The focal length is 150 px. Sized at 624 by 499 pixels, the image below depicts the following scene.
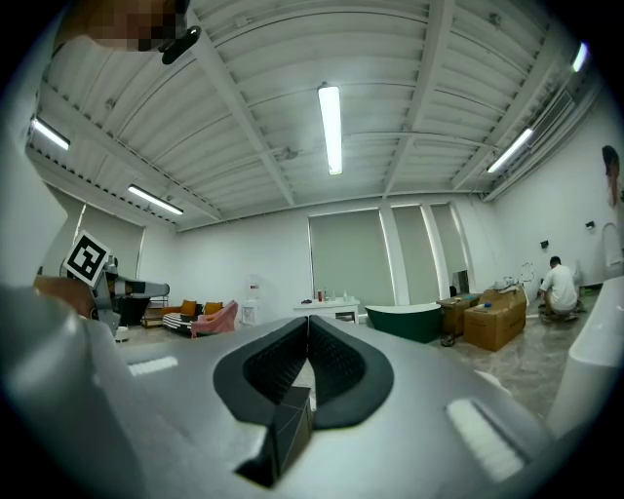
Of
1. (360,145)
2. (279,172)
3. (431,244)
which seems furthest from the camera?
(431,244)

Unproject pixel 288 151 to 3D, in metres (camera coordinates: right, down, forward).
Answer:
(-0.238, -1.038, 1.456)

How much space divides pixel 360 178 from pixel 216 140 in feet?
7.65

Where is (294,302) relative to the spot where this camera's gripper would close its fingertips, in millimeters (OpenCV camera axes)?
(-263, 985, 2466)

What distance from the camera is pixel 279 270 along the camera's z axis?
9.097 feet

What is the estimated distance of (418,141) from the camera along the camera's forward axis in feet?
5.17

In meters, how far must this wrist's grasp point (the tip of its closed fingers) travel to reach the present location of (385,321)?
2.18

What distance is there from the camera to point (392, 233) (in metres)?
2.62

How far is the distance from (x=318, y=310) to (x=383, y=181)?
2.58 meters

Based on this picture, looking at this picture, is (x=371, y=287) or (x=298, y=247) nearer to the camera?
(x=371, y=287)

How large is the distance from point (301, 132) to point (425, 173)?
242.0cm

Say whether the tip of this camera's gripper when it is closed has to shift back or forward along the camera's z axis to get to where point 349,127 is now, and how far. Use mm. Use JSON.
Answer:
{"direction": "forward", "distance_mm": 1368}

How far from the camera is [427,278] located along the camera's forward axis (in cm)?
230.6

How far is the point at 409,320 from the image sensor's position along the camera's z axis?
5.337 feet

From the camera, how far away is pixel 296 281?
8.787ft

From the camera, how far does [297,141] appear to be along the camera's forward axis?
1.40 metres

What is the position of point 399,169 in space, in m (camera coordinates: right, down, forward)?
(1.397, -1.197, 1.946)

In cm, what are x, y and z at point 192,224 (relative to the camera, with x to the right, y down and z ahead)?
(-313.0, -56.1, 331.7)

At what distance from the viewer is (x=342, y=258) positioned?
2.71 metres

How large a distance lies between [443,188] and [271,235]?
3802 mm

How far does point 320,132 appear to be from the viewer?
154.3 centimetres

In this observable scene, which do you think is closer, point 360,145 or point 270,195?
point 360,145

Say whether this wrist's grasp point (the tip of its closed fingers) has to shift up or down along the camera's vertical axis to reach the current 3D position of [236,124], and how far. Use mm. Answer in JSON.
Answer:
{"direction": "up", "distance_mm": 1440}

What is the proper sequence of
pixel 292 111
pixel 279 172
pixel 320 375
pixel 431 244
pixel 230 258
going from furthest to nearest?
pixel 230 258
pixel 431 244
pixel 279 172
pixel 292 111
pixel 320 375

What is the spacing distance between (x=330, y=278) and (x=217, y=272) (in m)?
2.43

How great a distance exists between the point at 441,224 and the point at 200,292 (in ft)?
18.05

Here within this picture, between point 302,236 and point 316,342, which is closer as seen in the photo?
point 316,342
